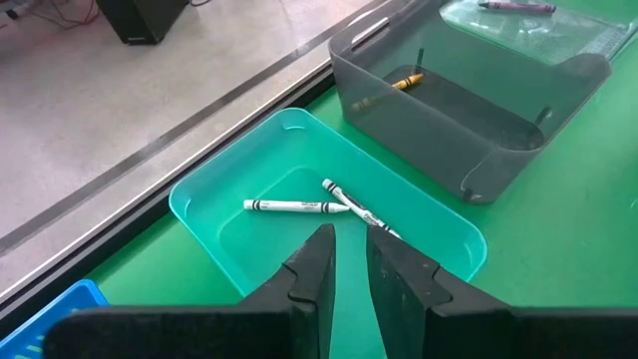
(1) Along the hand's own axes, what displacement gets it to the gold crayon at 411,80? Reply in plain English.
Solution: Travel 0.087m right, 0.040m up and 0.274m forward.
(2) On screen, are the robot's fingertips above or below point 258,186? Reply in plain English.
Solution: The robot's fingertips appear below point 258,186 in the shot.
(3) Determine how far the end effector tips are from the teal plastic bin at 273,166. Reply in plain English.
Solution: Around 0.195m to the teal plastic bin at 273,166.
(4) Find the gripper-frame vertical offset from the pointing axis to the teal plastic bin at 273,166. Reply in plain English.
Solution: Go 0.031m down.
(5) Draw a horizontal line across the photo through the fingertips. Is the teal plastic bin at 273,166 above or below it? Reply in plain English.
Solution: The teal plastic bin at 273,166 appears above the fingertips in the photo.
